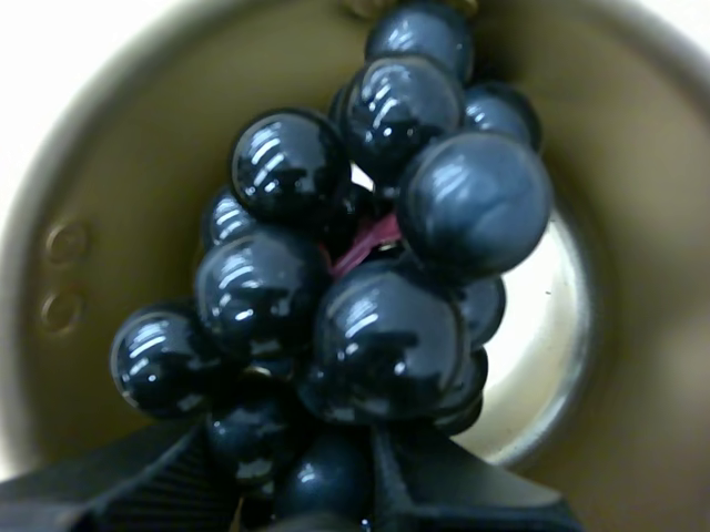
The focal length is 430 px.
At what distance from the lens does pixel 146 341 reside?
77mm

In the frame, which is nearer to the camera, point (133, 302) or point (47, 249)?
point (47, 249)

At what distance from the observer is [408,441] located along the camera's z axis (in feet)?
0.241

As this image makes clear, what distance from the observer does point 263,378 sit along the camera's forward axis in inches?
3.50

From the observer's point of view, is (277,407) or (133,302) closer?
(277,407)

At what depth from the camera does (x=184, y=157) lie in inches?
3.99

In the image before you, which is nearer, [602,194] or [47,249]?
[47,249]

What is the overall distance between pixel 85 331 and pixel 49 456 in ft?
0.089

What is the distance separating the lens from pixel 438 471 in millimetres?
60

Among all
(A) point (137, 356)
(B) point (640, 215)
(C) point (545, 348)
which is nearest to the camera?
(A) point (137, 356)

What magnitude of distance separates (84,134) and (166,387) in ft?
0.163

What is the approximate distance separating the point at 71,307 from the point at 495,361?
4.70 inches

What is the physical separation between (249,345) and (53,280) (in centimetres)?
4.8

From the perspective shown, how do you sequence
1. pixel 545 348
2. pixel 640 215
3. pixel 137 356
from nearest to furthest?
pixel 137 356 → pixel 640 215 → pixel 545 348

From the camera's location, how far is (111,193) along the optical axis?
9.2 centimetres

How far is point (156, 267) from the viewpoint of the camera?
4.59 inches

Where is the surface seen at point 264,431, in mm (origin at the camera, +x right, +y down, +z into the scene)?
(-18, 31, 82)

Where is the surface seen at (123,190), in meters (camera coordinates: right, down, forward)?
(-0.052, -0.018, 0.095)

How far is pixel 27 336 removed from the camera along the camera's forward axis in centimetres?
8.6

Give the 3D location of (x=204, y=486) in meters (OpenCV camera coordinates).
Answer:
(-0.029, 0.041, 0.080)

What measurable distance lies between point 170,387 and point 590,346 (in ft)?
0.393

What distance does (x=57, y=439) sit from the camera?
9.3cm

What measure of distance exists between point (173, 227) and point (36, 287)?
0.036 metres
